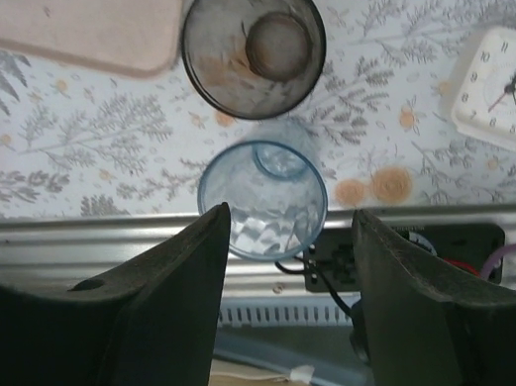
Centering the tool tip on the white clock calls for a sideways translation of 0.180 meters to the right.
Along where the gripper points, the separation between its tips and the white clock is 0.176 meters.
